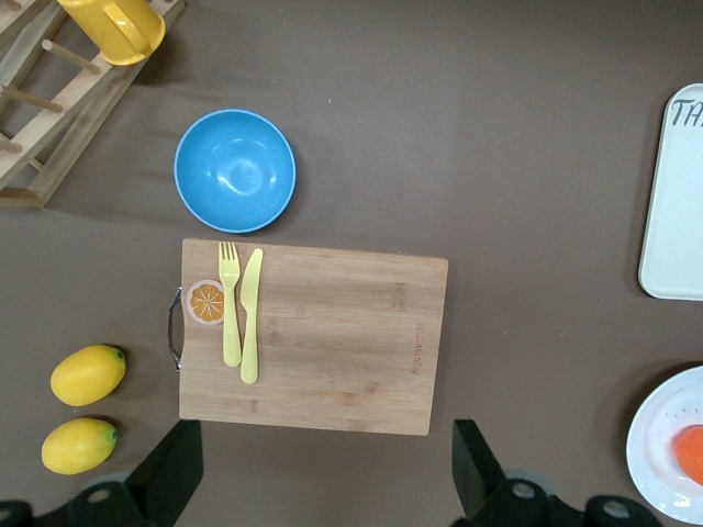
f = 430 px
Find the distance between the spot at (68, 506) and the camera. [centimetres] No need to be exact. I'd say 10cm.
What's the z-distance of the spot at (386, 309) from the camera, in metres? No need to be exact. Roughly 0.54m from the viewpoint.
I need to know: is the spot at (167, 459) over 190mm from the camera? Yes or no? no
